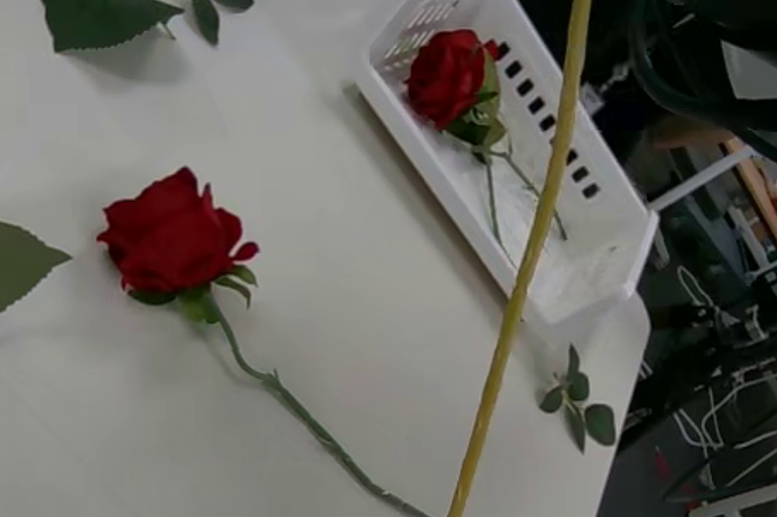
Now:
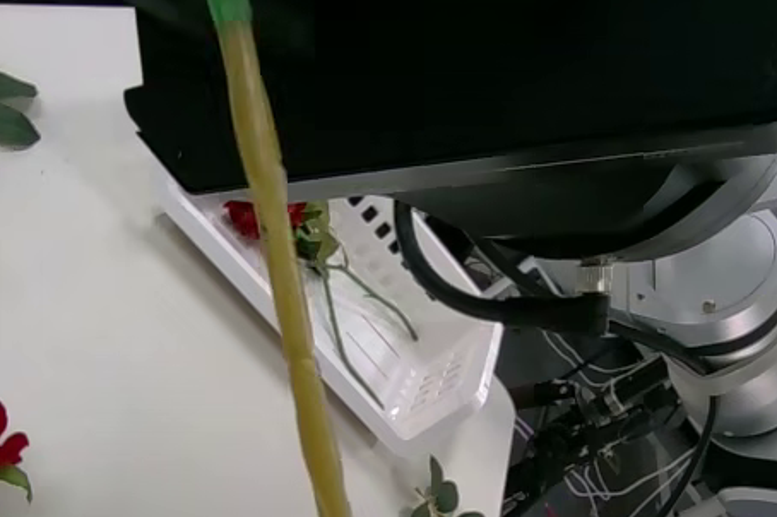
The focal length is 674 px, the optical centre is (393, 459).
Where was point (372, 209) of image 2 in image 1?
[539, 101]
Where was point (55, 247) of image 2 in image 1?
[265, 103]
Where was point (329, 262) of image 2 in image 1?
[493, 149]
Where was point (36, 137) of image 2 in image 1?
[251, 2]
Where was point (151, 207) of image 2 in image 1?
[341, 79]
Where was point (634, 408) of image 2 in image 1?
out of view
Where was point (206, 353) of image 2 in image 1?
[381, 217]
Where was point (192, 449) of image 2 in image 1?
[366, 297]
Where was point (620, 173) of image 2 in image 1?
out of view
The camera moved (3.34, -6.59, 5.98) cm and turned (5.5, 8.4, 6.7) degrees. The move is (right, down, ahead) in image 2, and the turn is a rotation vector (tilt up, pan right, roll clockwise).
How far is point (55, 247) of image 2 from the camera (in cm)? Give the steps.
Same point in image 1: (265, 103)
Lens distortion: small
Without the rotation = (265, 103) rotated by (-5.5, -8.4, -6.7) degrees = (130, 191)
Parallax in x = 130 − 55 = 75 px
Pixels from centre = 130 − 393 = -263 px
Depth = (focal length × move right − pixels from centre × move ahead) ÷ parallax = (674 × 3.34 − (-263) × 5.98) ÷ 75 = (2251.16 − (-1572.74)) ÷ 75 = 3823.9 ÷ 75 = 51.0 cm
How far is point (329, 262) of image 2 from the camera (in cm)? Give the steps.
Same point in image 1: (493, 149)
Lens distortion: small
Without the rotation = (493, 149) rotated by (-5.5, -8.4, -6.7) degrees = (360, 223)
Parallax in y = 223 − 262 = -39 px
Pixels from centre = 223 − 459 = -236 px
Depth = (focal length × move down − pixels from centre × move ahead) ÷ parallax = (674 × (-6.59) − (-236) × 5.98) ÷ (-39) = (-4441.66 − (-1411.28)) ÷ (-39) = -3030.38 ÷ (-39) = 77.7 cm
